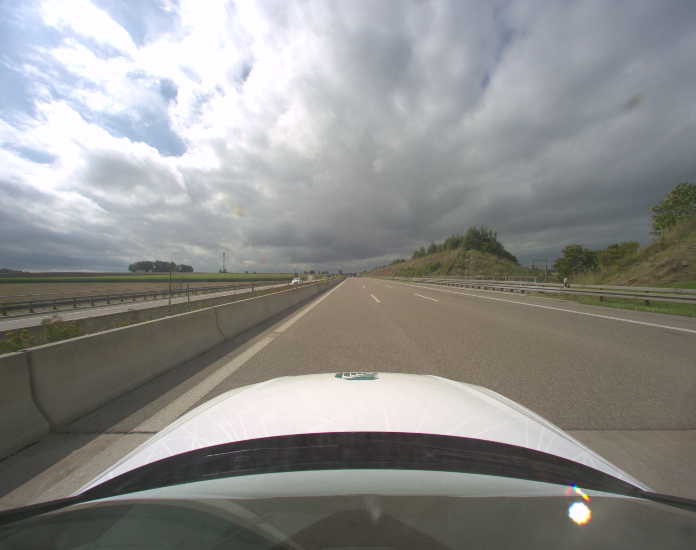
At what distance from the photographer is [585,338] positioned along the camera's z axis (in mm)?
6120

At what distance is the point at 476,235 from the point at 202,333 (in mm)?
70016

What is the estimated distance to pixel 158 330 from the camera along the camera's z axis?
14.0 ft

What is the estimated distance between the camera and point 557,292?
15797 millimetres

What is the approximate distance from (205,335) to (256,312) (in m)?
3.03

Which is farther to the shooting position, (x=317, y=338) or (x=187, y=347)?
(x=317, y=338)

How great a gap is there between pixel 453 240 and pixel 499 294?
190ft

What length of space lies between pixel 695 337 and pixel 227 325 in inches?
444

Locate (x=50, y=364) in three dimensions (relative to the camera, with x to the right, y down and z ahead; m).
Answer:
(-3.24, 0.96, 2.79)

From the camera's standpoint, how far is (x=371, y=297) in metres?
17.9

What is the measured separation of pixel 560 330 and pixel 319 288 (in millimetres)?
20298

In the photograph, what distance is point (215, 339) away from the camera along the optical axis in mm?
5775

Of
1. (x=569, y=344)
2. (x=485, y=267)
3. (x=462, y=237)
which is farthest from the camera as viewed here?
(x=462, y=237)

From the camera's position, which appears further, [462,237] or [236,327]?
[462,237]

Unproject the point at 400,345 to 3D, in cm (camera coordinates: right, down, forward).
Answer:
(104, 155, 571)

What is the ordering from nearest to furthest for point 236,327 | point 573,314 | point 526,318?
point 236,327 < point 526,318 < point 573,314

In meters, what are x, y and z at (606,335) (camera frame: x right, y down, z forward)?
(6.20, 1.51, 6.38)

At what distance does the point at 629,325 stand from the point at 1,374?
41.1 ft

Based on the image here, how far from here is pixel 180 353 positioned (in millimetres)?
4657

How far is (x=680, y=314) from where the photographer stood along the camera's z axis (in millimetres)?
9412

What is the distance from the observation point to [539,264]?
20025mm

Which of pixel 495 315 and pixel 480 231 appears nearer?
pixel 495 315

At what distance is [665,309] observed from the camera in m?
9.87
